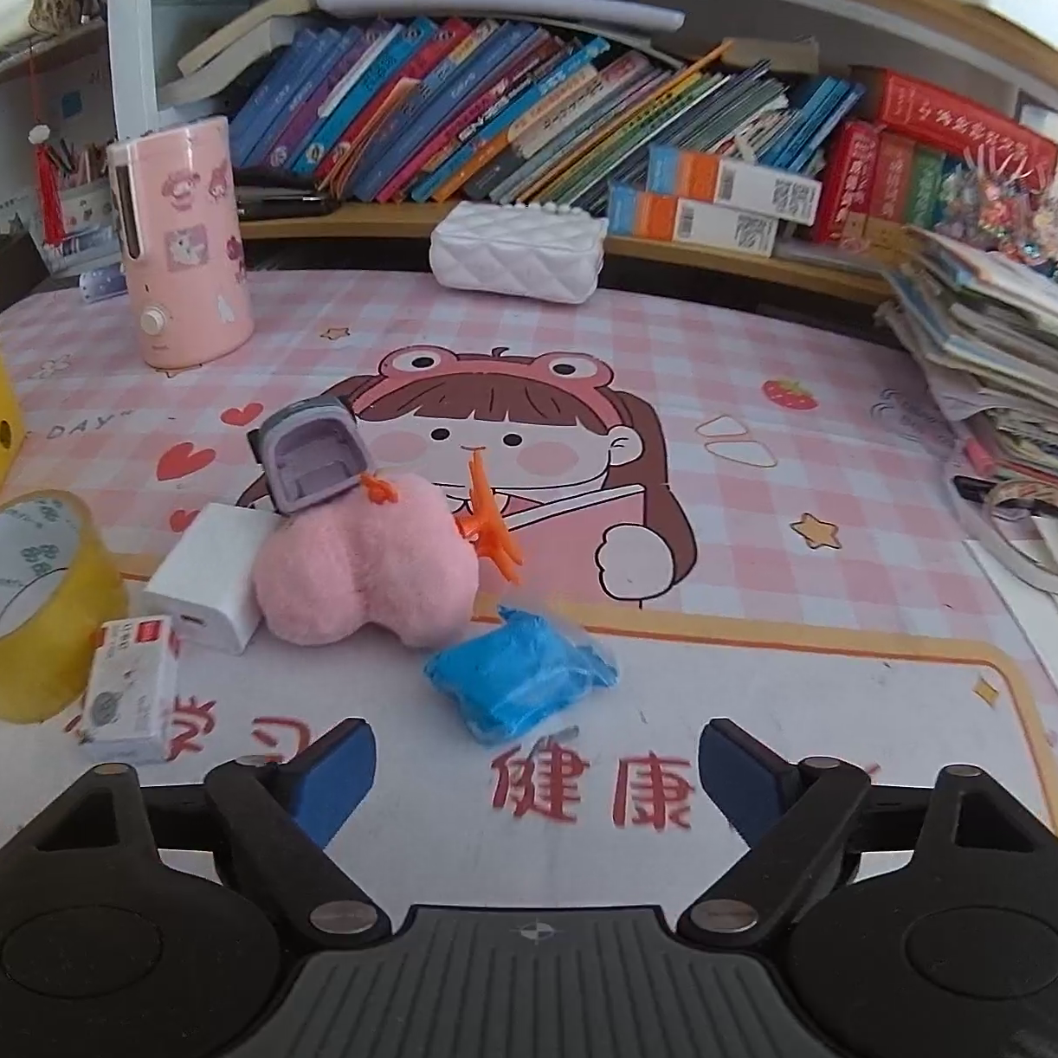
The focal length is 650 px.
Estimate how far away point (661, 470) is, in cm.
31.0
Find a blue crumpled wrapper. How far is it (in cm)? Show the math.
Position in the image: (524, 674)
Opposite edges: (493, 629), (552, 715)
Apparent size = √((552 - 493)² + (715 - 629)²) = 104 px
Physical size ≈ 3.2 cm
Distance from the camera = focal length × physical size / apparent size = 650 × 3.2 / 104 = 20.0 cm
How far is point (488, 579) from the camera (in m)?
0.25
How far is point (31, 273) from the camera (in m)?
0.52
